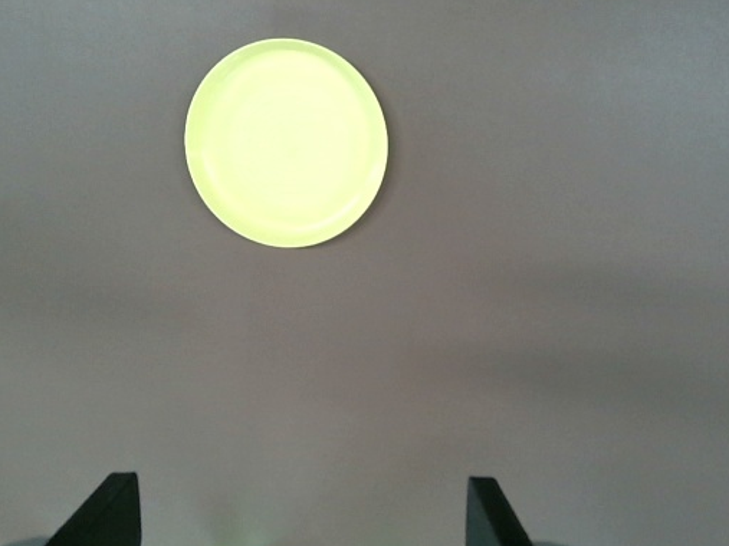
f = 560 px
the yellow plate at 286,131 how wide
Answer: 185 millimetres
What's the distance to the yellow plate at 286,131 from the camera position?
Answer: 511 millimetres
